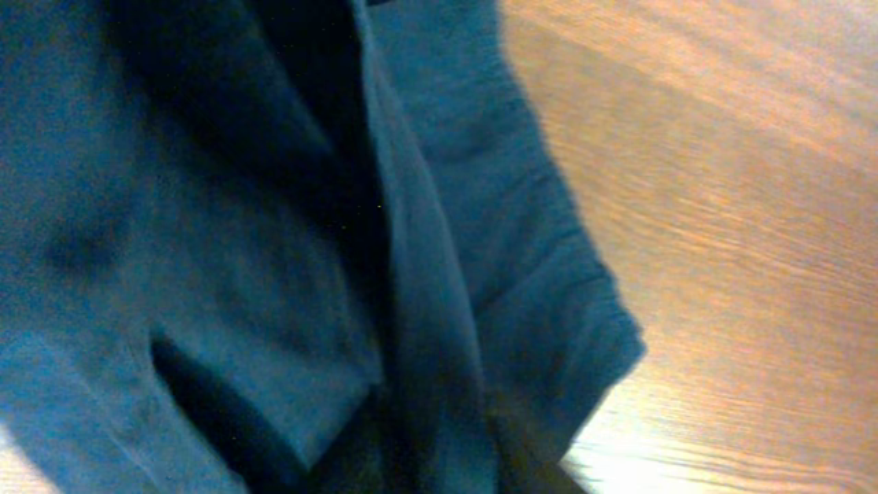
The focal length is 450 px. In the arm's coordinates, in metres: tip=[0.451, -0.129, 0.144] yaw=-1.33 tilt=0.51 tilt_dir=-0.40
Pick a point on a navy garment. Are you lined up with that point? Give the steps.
Navy garment: at (306, 280)
Spot straight below the gripper: (352, 301)
Error right in the picture ≈ -0.021 m
Error up in the picture ≈ 0.010 m
Picture right, in the arm's axes = (cos(yaw), sin(yaw)) = (cos(-1.33), sin(-1.33)) = (0.238, -0.971)
Picture up, in the arm's axes = (-sin(yaw), cos(yaw)) = (0.971, 0.238)
Move = error right × picture right + error up × picture up = -0.021 × (0.238, -0.971) + 0.010 × (0.971, 0.238) = (0.005, 0.023) m
Goal = tip + move = (0.451, -0.129) + (0.005, 0.023) = (0.456, -0.106) m
Length of the move = √(0.005² + 0.023²) = 0.024 m
Lined up (within 0.02 m)? 0.024 ≥ 0.02, so no
